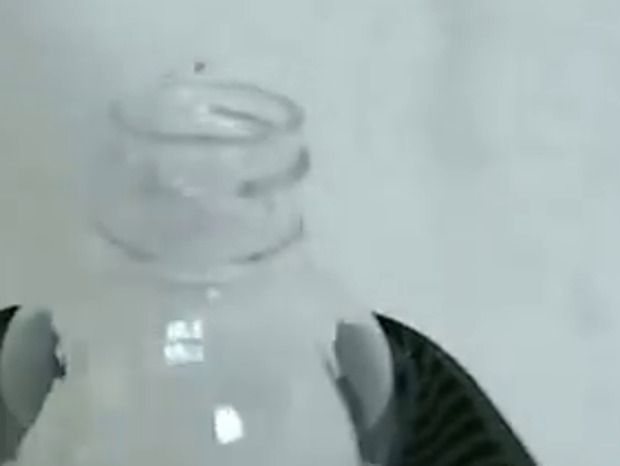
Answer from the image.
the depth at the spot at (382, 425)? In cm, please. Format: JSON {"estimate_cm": 11.3}
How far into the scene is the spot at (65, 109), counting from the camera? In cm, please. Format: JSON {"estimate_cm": 15.4}
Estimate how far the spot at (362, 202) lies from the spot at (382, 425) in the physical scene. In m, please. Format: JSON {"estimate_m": 0.060}
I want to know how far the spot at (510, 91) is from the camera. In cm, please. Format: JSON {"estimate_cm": 16.2}
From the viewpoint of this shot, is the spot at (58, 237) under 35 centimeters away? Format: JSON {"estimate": true}
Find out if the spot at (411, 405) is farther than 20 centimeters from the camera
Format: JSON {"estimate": false}
